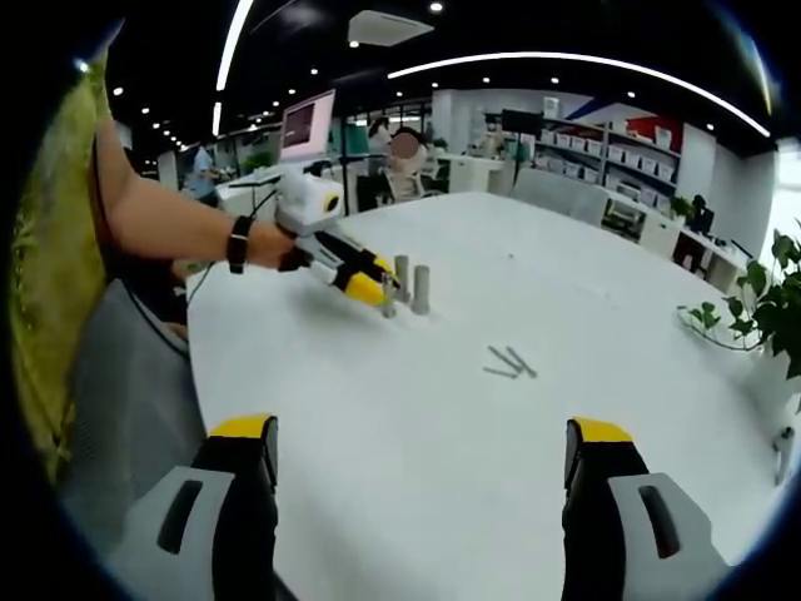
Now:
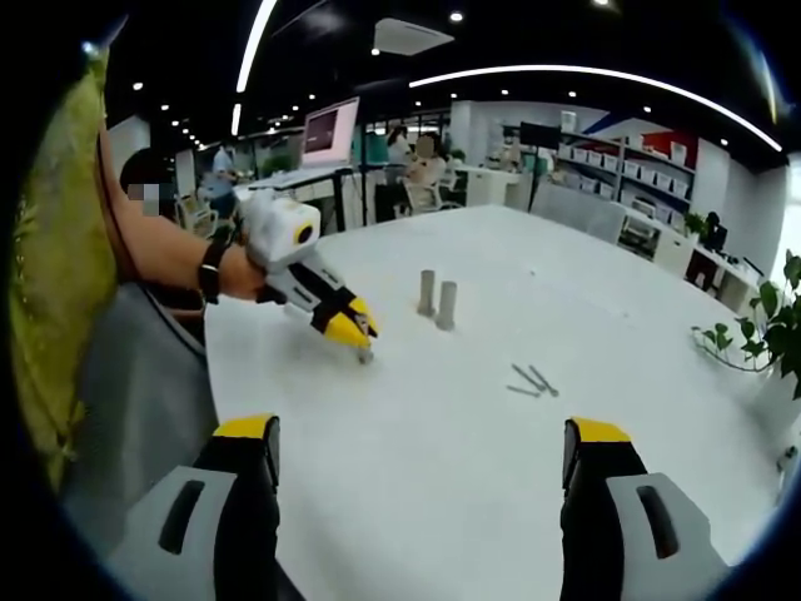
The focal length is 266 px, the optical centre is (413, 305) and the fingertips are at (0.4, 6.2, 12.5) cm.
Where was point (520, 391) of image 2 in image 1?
[497, 373]
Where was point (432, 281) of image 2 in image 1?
[406, 266]
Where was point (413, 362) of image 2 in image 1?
[390, 347]
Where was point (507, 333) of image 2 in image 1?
[485, 316]
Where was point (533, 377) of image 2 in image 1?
[511, 358]
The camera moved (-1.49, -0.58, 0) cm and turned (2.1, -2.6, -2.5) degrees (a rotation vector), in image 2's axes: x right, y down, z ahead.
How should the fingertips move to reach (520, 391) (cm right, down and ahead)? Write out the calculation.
Same point in image 1: (497, 373)
Lens distortion: too large to triangulate
Depth by eye ≈ 26.3 cm
Right of the camera ≈ 11.7 cm
Down from the camera ≈ 9.5 cm
Offset = (right, down, depth) - fingertips = (11.7, 9.5, 26.3) - (0.4, 6.2, 12.5) = (11.3, 3.3, 13.8) cm
If I closed now, would that point be between the fingertips? no
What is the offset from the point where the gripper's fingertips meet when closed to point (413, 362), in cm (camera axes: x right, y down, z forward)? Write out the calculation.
Same point in image 1: (390, 347)
Lens distortion: small
Corrected for the turn = (390, 347) rotated by (-2.1, 2.6, 2.5) degrees = (400, 356)
Parallax in x = 400 - 413 = -13 px
Pixels from centre = 400 - 413 = -13 px
Depth = (focal length * move right - pixels from centre * move ahead) / parallax = (266 * (-1.49) - (-13) * 0) / (-13) = (-396.34 - 0) / (-13) = -396.34 / (-13) = 30.5 cm
Right of the camera ≈ 0.0 cm
Down from the camera ≈ 6.7 cm
Offset = (right, down, depth) - fingertips = (0.0, 6.7, 30.5) - (0.4, 6.2, 12.5) = (-0.4, 0.5, 18.0) cm
If I closed now, would that point be between the fingertips? no
